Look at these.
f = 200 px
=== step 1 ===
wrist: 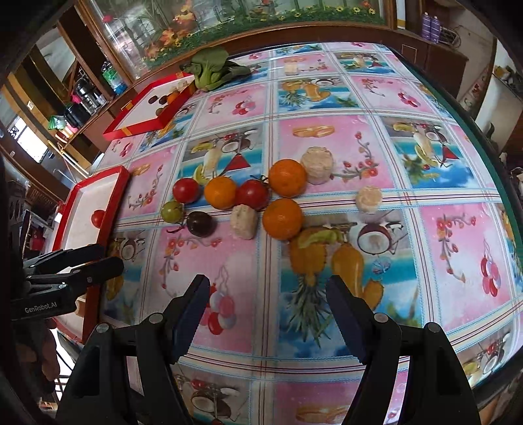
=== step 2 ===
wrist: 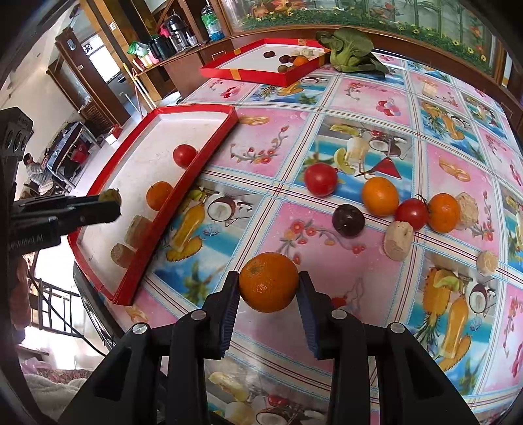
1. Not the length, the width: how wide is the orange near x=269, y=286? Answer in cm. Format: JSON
{"value_cm": 3.3}
